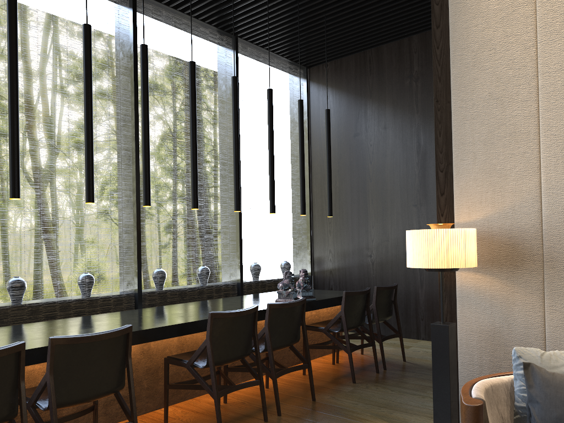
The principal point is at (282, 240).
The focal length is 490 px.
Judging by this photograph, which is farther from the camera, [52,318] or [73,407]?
[52,318]

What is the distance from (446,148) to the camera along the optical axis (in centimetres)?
297

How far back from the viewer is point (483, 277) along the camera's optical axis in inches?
112

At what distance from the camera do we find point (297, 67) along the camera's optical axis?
7.33 meters

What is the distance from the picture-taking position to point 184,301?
5.58 meters

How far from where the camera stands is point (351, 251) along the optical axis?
693cm

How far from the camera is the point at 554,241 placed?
102 inches

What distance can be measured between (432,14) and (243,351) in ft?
8.33

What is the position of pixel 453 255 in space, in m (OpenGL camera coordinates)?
(0.89, -0.08, -2.54)

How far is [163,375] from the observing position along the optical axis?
12.6ft

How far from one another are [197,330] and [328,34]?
4413mm

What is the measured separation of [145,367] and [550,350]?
273cm

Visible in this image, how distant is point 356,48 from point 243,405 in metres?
5.07

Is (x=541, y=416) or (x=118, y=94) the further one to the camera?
(x=118, y=94)

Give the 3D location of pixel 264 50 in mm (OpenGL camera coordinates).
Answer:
(-245, 2598, -6668)

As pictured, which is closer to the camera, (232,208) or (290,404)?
(290,404)

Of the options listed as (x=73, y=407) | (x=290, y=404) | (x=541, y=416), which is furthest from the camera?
(x=290, y=404)

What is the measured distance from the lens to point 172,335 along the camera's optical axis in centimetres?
349

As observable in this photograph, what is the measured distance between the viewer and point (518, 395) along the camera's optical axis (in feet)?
7.38

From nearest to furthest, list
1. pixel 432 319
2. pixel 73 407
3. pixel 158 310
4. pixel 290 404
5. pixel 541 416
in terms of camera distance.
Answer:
pixel 541 416 → pixel 73 407 → pixel 290 404 → pixel 158 310 → pixel 432 319

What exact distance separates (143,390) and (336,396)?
154 cm

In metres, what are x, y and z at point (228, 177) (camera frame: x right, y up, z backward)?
(-0.68, 0.80, -6.16)

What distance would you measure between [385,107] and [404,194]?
1225mm
